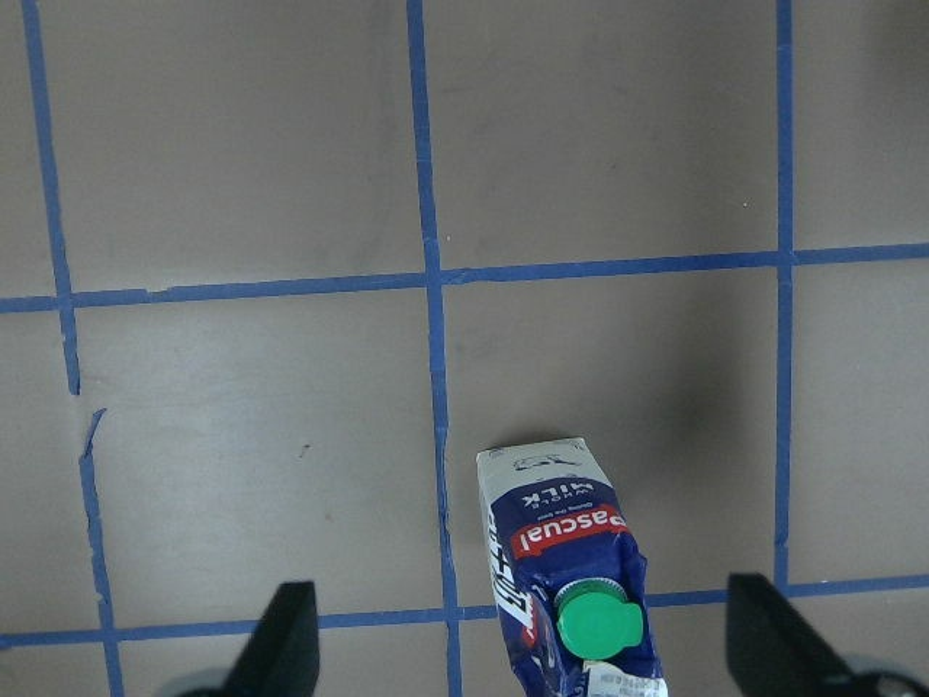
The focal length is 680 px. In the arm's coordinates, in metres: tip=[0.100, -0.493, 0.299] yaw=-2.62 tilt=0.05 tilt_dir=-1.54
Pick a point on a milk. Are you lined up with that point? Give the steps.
Milk: pixel (558, 559)
Spot straight below the gripper: (477, 402)
Offset right in the image ≈ 0.029 m
Offset up in the image ≈ -0.044 m
Image right, in the arm's axes = (cos(yaw), sin(yaw)) = (cos(-2.62), sin(-2.62)) = (-0.867, -0.498)
Image up, in the arm's axes = (-sin(yaw), cos(yaw)) = (0.498, -0.867)
Move = offset right × image right + offset up × image up = 0.029 × (-0.867, -0.498) + (-0.044) × (0.498, -0.867) = (-0.047, 0.024) m
Target = tip + move = (0.100, -0.493) + (-0.047, 0.024) = (0.053, -0.469) m
Distance to move = √((-0.047)² + 0.024²) = 0.053 m
Lined up (within 0.02 m)? 0.053 ≥ 0.02, so no
